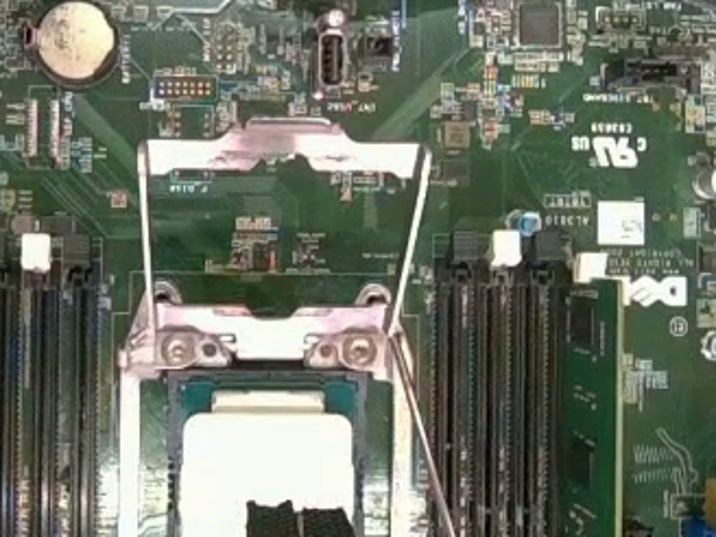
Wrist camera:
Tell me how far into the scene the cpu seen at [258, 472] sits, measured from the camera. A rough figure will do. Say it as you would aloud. Two hundred twenty millimetres
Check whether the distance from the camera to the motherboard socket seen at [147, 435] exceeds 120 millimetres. Yes
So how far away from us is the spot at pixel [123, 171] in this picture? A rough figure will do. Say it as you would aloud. Two hundred twenty millimetres
